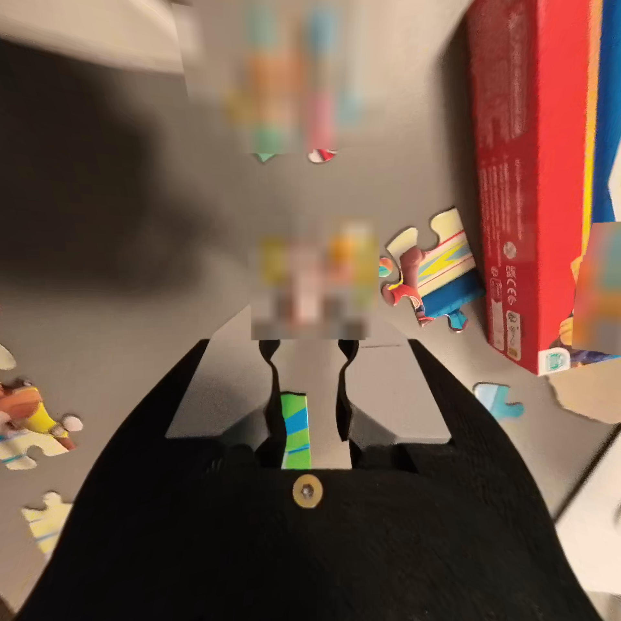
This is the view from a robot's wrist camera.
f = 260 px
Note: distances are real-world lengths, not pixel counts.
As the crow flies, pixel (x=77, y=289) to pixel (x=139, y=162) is eight centimetres.
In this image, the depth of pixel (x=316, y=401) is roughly nineteen centimetres.
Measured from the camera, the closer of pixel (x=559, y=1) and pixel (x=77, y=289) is pixel (x=559, y=1).
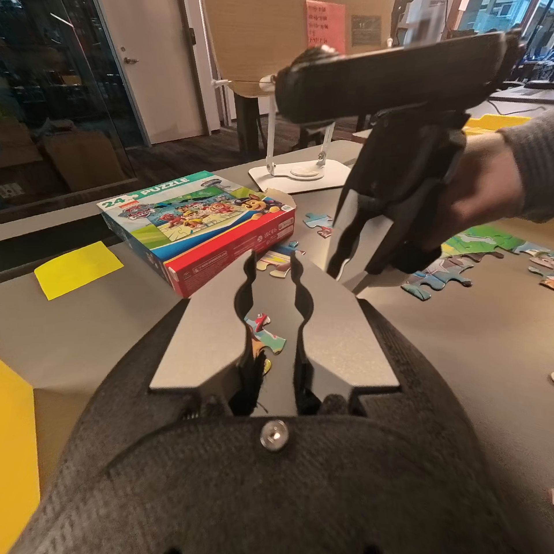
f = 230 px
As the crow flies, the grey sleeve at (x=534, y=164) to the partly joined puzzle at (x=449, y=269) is fifteen centimetres.
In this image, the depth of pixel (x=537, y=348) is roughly twenty centimetres.
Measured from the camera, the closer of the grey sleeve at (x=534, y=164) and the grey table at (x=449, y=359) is the grey sleeve.
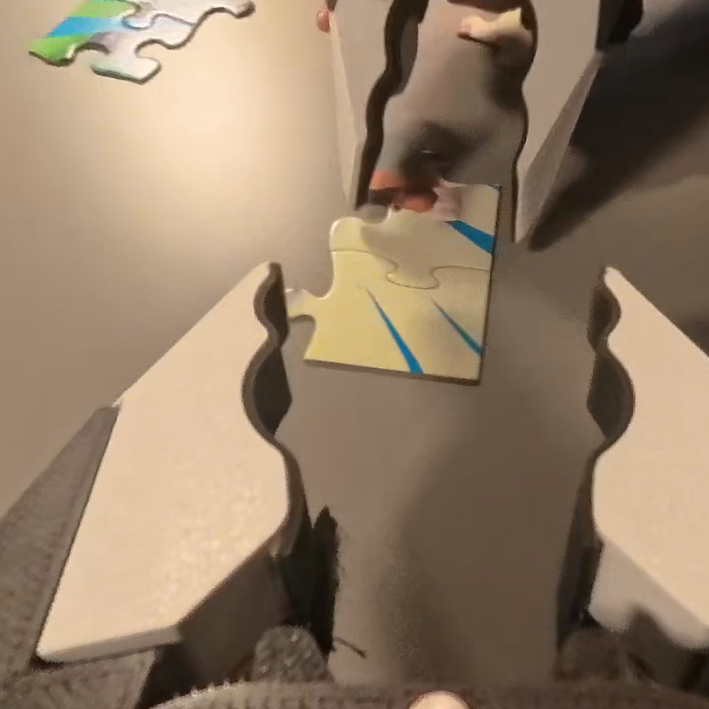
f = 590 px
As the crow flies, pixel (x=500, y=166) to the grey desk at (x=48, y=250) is seventeen centimetres.
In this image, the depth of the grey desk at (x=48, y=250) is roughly twenty-three centimetres.
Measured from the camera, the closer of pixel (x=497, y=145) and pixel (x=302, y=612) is pixel (x=302, y=612).
